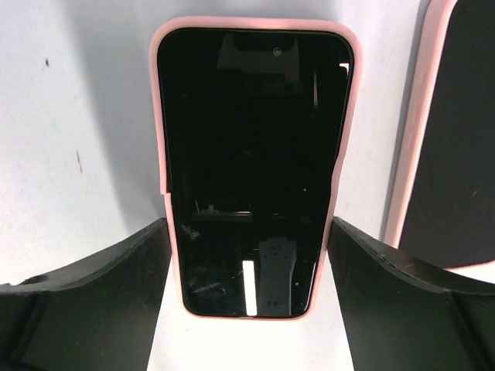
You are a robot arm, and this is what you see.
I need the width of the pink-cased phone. 8 centimetres
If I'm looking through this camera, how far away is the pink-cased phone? 12 centimetres
